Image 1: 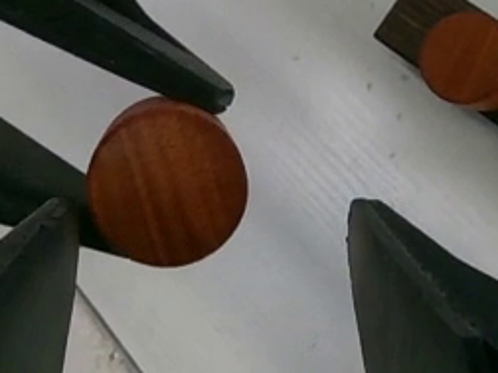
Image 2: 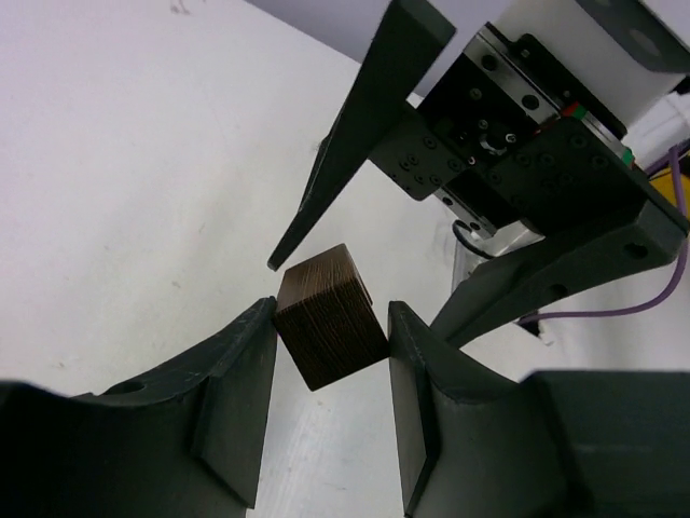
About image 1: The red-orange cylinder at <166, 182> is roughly 3 cm across.
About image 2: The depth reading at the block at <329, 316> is 15 cm.
